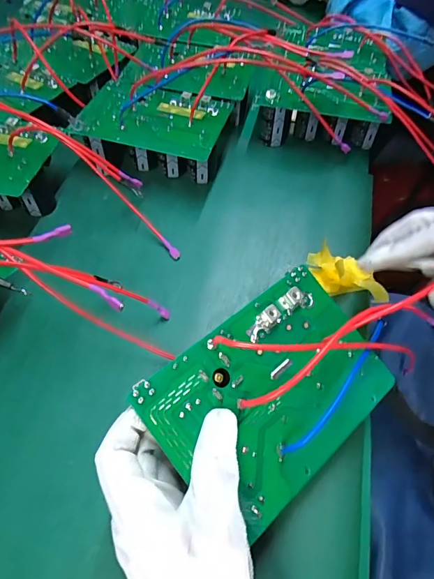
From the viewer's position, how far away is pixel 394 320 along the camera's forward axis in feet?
1.53

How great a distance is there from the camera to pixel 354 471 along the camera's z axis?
30.1 centimetres

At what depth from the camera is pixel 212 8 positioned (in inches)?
23.02

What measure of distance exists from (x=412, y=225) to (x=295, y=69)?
0.714 ft

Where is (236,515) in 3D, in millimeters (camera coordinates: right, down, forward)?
(10, 115, 203)

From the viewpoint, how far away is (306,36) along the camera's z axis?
550mm

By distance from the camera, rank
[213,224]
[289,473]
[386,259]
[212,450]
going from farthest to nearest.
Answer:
[213,224] → [386,259] → [289,473] → [212,450]

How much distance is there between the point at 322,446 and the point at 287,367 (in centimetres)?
5.5

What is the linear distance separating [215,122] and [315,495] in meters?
0.38

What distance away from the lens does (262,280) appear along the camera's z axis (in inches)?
15.37

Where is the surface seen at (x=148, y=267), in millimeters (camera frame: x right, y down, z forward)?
(-69, -22, 398)

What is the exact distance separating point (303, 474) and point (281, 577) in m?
0.07

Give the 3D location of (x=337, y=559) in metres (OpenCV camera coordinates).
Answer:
(0.083, 0.186, 0.275)

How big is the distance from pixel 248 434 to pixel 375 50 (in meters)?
0.54

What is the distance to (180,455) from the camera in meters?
0.23

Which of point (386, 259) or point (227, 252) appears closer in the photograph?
point (386, 259)

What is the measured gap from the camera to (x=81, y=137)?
42.8 cm

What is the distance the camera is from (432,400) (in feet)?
1.38

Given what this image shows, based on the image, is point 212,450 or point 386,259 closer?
point 212,450

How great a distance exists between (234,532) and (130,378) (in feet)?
0.55

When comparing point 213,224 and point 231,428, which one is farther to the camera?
point 213,224

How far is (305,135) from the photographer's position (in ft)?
1.66

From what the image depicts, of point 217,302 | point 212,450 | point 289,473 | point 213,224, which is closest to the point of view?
point 212,450
